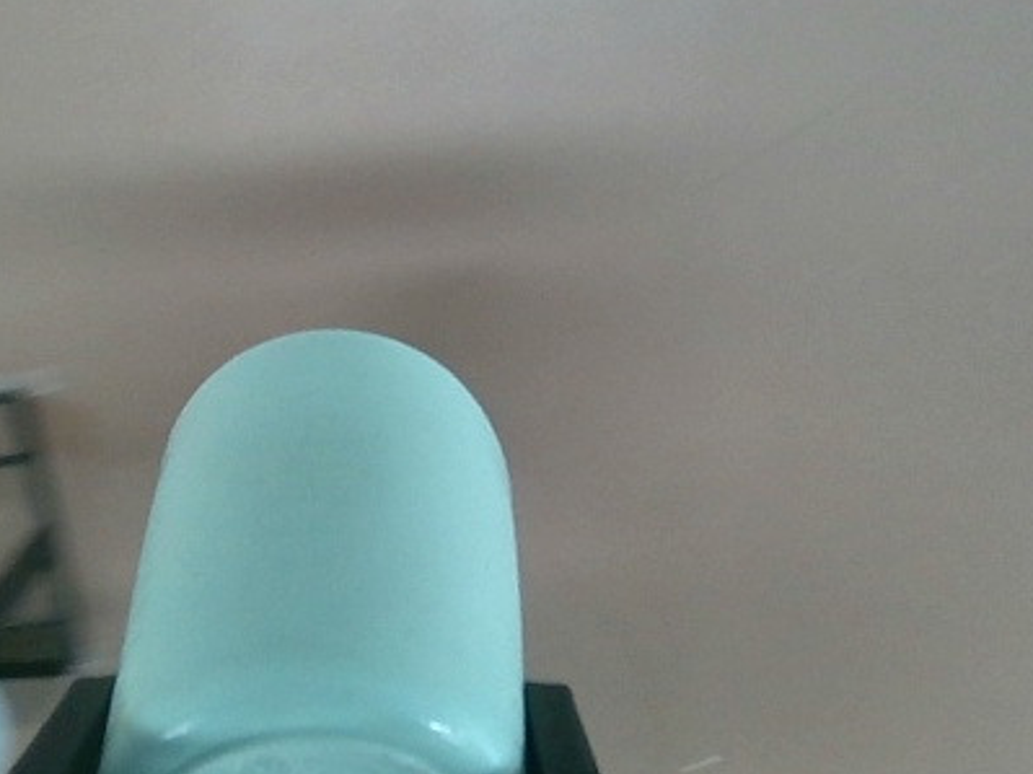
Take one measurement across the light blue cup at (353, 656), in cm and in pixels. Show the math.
Physical size ≈ 5.6 cm
Endpoints: (122, 656), (521, 656)
Size in pixels = 521 - 122 = 399 px
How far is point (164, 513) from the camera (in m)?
0.164
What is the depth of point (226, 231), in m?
0.398
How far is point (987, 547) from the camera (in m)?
0.437
